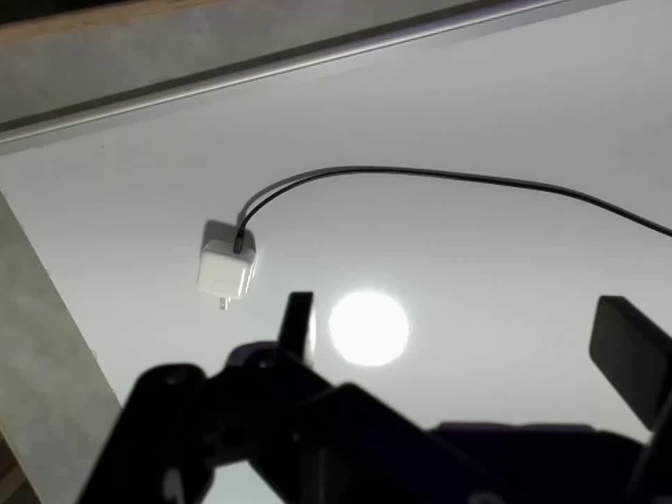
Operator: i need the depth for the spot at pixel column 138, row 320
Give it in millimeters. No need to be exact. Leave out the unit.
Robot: 530
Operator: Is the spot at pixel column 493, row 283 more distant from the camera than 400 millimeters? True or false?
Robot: true
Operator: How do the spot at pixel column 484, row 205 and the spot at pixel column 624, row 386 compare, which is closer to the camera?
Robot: spot at pixel column 624, row 386
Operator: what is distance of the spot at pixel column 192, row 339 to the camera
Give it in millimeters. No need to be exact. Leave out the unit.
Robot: 537
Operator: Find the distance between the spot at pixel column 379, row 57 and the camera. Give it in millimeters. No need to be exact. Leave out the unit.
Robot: 409
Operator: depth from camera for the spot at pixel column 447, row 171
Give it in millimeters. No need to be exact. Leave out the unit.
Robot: 444
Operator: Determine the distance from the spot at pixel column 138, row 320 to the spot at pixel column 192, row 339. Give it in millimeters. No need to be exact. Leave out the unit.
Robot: 55
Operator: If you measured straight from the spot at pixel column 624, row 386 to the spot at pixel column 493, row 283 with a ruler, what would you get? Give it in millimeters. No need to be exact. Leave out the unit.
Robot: 357
